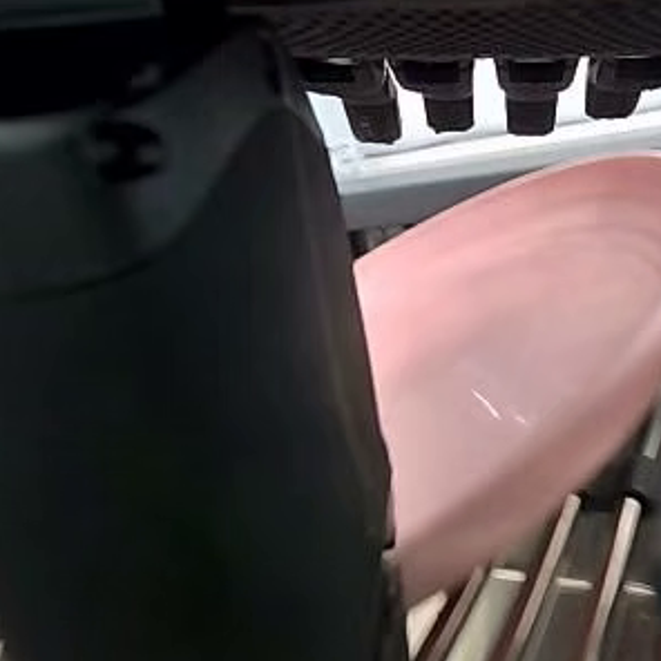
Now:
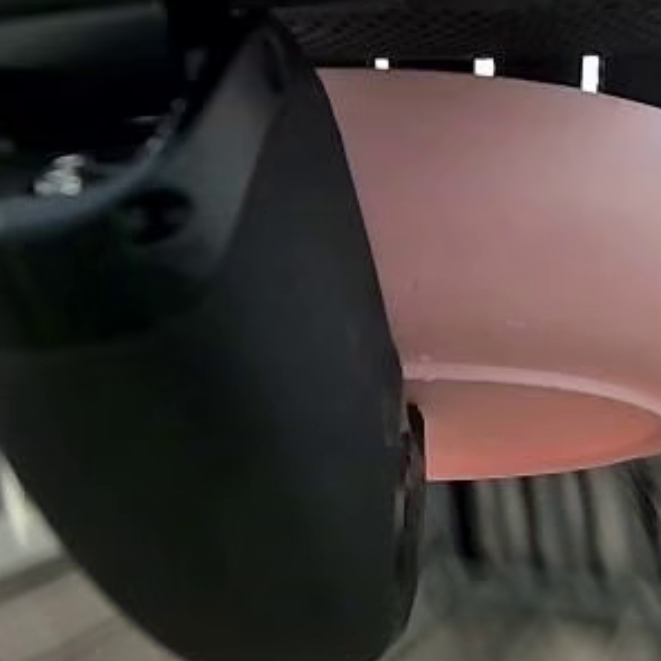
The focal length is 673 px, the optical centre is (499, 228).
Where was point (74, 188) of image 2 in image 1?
moved
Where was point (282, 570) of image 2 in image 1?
on the gripper
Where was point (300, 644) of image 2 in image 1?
on the gripper
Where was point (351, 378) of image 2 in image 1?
on the gripper
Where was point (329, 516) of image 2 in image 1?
on the gripper
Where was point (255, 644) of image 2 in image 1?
on the gripper
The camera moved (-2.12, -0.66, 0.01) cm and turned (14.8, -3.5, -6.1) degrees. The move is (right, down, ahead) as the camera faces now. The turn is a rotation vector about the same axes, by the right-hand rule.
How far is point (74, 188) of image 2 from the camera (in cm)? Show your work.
In image 1: it moved, so can't triangulate
Depth by eye ≈ 4.6 cm
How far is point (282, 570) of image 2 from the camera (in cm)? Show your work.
In image 1: it moves with the camera, so can't triangulate
Depth by eye ≈ 6.4 cm
